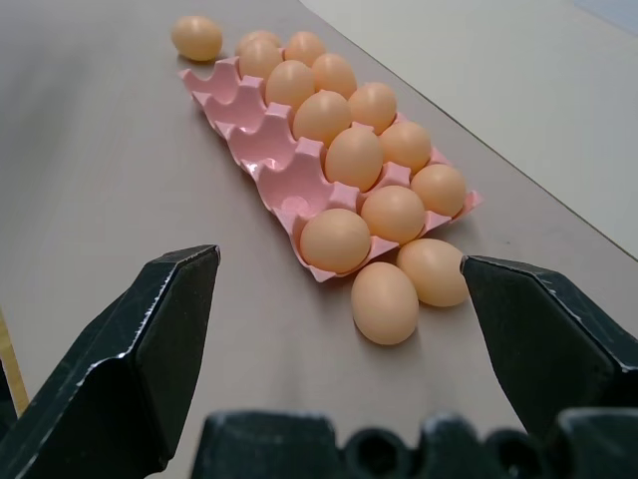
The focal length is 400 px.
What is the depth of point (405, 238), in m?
0.241
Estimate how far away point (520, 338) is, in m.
0.077
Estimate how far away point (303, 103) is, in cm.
29.6
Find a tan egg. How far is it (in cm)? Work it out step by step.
Pixel: (384, 294)
Endpoints: (384, 263), (384, 344)
Apparent size = 344 − 263 = 81 px
Real size ≈ 4.4 cm
Distance = focal length × real size / apparent size = 400 × 4.4 / 81 = 21.7 cm
